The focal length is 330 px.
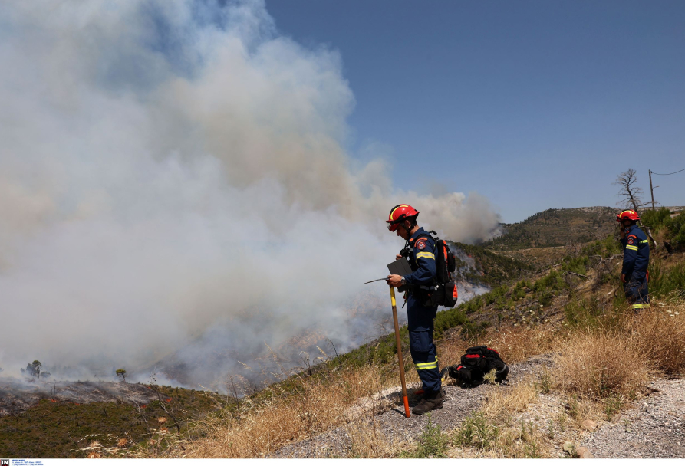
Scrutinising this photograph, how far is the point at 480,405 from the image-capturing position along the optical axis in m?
4.31

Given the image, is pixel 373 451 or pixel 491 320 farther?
pixel 491 320

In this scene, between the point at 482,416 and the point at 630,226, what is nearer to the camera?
the point at 482,416

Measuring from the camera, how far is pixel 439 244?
4732 millimetres

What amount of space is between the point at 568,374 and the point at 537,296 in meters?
11.3

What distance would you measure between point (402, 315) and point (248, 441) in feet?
246

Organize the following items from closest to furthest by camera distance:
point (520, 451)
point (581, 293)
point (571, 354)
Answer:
point (520, 451) → point (571, 354) → point (581, 293)

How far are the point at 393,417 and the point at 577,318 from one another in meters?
4.49

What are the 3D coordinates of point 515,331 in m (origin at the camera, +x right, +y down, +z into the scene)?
(4.16, 2.38, 8.02)

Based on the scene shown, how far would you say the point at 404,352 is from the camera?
12086 millimetres

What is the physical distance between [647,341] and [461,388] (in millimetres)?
2756

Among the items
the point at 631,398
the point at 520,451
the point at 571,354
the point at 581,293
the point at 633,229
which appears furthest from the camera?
the point at 581,293

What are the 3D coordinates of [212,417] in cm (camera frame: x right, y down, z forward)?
(-199, 282, 507)

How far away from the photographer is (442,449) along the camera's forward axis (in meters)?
3.13

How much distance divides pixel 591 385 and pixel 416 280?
98.3 inches

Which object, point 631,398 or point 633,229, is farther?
point 633,229

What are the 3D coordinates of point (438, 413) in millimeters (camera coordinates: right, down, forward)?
(1229, 2320, 4262)

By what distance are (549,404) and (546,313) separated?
8405 mm

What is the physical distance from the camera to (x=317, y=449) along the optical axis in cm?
363

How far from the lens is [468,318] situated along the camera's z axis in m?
16.7

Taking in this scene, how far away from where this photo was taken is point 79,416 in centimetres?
5142

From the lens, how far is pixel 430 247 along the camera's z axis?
4630 mm

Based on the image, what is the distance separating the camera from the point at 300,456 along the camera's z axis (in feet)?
11.8
